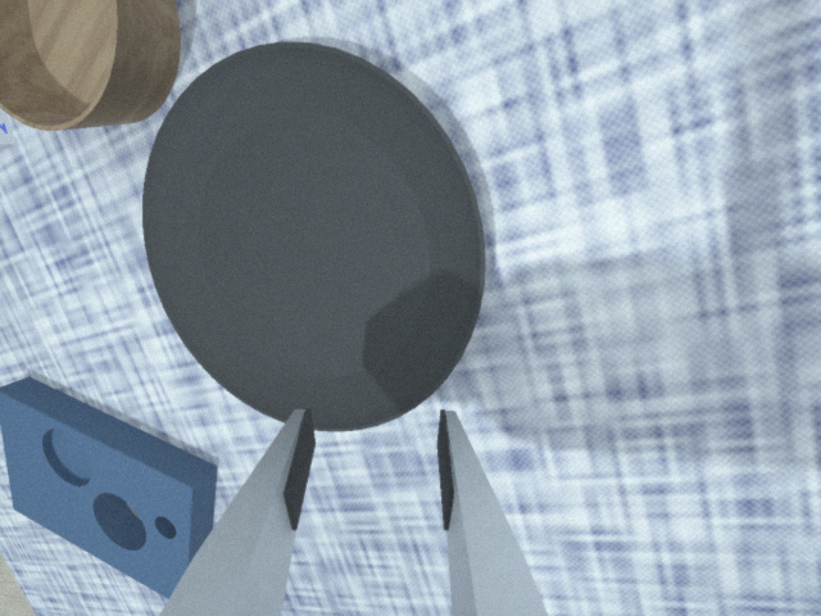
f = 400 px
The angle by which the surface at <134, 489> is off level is 0°.
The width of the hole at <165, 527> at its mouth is 1.4 cm.
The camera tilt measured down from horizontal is 66°.
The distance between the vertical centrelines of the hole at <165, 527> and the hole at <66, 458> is 7.0 cm.
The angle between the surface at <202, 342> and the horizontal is 26°.
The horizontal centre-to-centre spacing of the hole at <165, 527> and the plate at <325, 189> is 16.9 cm.
